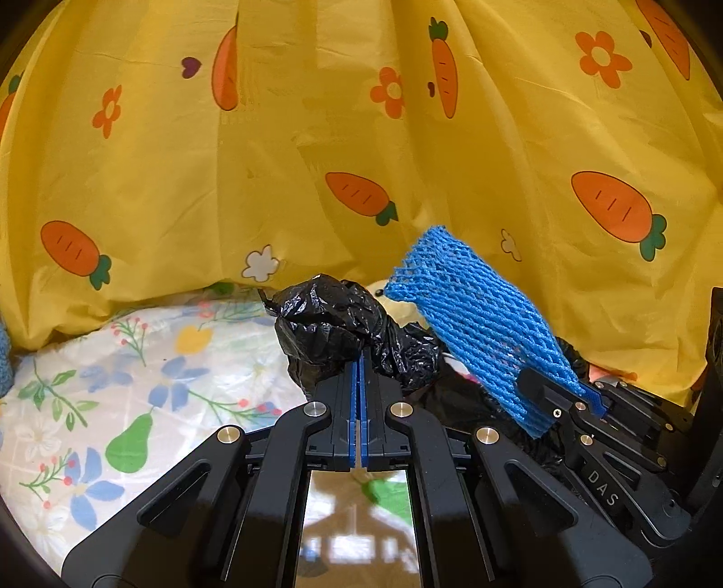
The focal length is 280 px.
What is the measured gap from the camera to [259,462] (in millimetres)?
65

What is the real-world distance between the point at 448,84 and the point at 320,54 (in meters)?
0.207

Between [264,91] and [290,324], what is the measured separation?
44.7 cm

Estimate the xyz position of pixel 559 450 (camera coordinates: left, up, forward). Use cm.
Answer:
(-19.8, -16.0, 18.0)

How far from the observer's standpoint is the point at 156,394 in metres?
0.256

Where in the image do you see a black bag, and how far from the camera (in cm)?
(335, 330), 10.9 cm

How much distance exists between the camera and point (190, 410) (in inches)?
9.90

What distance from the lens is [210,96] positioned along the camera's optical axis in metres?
0.244

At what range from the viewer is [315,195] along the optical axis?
51.1 cm

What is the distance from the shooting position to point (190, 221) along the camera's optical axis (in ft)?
1.047

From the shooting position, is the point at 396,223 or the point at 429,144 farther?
the point at 396,223

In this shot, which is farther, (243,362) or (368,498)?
(243,362)

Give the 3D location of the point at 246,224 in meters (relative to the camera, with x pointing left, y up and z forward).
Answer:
(0.163, 0.093, 0.371)

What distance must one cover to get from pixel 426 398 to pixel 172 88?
1.542ft

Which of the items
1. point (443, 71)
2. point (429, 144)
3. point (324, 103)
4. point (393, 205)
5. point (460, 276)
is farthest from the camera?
point (393, 205)

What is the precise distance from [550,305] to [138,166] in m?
0.677

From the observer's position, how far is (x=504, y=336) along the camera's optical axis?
0.505 ft

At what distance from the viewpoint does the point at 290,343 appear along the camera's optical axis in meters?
0.113
